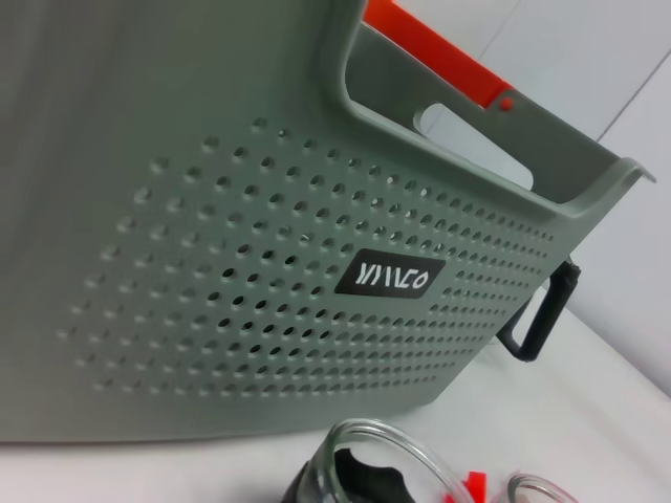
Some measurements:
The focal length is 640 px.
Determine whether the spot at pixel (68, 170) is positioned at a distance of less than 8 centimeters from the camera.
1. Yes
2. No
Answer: 2
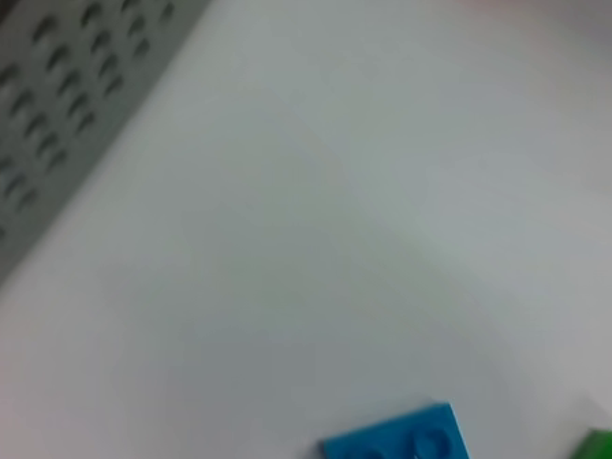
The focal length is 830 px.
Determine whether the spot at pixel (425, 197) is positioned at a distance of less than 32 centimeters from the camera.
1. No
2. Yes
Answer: 2
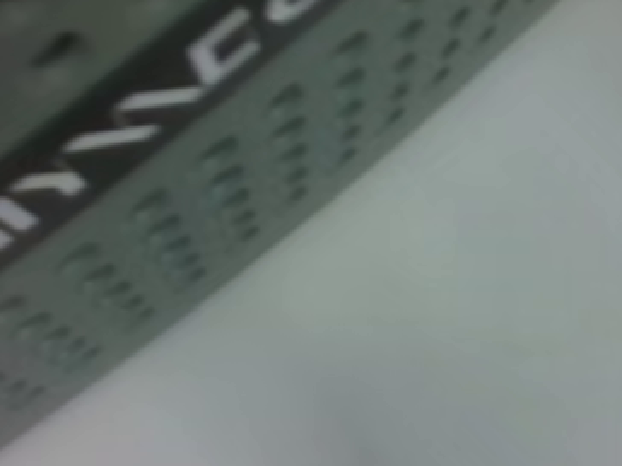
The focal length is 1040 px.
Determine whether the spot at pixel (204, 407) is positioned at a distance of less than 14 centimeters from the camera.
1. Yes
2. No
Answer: 2
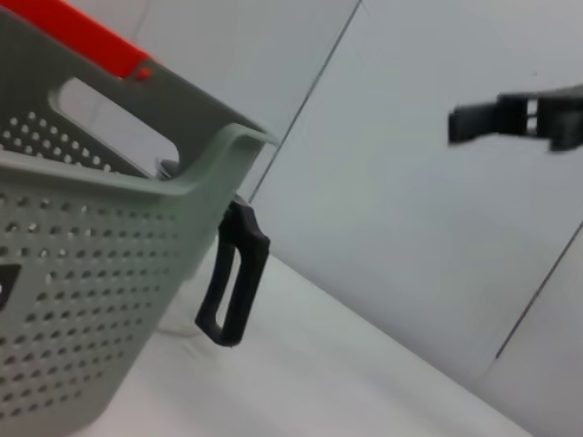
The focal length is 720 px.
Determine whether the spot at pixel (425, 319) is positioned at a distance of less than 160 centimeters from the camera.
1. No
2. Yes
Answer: 2
